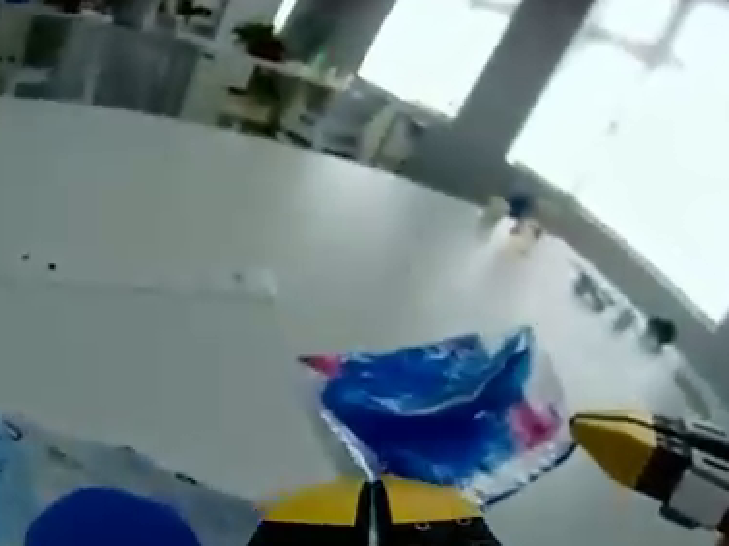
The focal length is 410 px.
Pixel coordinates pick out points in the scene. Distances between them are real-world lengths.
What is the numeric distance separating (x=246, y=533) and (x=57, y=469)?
12.0 cm

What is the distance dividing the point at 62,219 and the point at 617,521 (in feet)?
2.359

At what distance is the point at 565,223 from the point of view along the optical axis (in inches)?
88.12

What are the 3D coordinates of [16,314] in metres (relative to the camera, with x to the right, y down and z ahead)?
(-0.283, 0.027, 0.244)

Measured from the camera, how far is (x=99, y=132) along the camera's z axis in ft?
1.929

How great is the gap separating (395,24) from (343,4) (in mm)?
1194

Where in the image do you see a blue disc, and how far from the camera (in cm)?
(97, 537), 14.9 cm

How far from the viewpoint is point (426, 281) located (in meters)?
0.634

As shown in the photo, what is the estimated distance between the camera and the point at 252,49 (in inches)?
113.55

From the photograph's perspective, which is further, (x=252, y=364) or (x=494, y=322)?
(x=494, y=322)

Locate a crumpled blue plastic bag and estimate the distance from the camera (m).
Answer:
(445, 401), 0.164 m

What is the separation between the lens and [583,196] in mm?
2188

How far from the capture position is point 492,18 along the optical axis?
276.2 cm

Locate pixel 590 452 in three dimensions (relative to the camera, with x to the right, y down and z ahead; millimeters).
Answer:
(112, 85, 166)

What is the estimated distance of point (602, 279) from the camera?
148.6 cm

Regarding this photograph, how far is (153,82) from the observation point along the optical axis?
0.965 meters

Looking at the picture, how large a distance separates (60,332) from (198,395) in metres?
0.127

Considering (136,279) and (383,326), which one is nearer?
(136,279)

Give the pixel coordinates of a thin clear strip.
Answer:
(145, 279)

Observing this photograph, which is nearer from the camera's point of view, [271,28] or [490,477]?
[490,477]

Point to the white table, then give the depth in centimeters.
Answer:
[87,217], 38.8 centimeters
